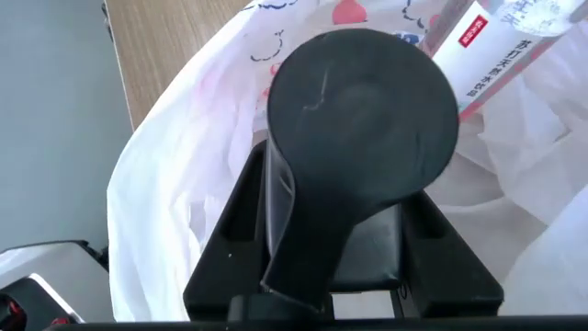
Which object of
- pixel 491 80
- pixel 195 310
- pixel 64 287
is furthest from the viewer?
pixel 64 287

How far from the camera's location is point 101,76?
1.057 metres

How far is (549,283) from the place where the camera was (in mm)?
159

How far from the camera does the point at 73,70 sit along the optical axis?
1.056 m

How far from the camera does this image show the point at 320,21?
0.664 ft

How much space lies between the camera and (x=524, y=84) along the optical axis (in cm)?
21.0

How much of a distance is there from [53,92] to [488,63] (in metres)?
1.273

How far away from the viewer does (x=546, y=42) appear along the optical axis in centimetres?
14.4

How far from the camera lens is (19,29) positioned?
1.108 metres

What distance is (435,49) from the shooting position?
17.2 cm

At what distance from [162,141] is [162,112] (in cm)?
1.4

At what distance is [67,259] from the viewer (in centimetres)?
60.5

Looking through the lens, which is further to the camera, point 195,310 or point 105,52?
point 105,52

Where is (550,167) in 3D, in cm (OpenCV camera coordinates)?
(17.7, 0.3, 20.3)

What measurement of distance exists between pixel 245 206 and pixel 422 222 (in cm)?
5.2

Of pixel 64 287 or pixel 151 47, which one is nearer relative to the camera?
pixel 151 47

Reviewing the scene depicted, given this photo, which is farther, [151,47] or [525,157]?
[151,47]

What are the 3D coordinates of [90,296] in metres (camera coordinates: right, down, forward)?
(-0.401, 0.263, 0.583)

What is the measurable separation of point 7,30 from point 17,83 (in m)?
0.262

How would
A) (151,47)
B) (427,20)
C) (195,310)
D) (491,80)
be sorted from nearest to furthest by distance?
(195,310) → (491,80) → (427,20) → (151,47)

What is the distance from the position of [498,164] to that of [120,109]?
1.100 meters

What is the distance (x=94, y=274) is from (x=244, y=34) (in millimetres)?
650

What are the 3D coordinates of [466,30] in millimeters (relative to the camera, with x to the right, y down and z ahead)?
(89, -68, 152)
